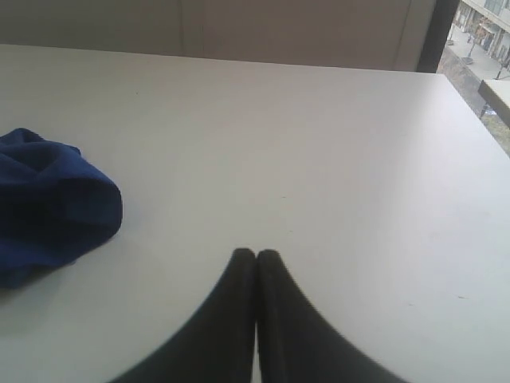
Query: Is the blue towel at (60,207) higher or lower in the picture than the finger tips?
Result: higher
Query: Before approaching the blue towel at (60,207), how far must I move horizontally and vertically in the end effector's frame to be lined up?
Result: 15.7 cm to the left / 6.8 cm down
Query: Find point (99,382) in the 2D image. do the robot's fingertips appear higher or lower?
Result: higher
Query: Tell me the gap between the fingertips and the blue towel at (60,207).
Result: 26.2 cm
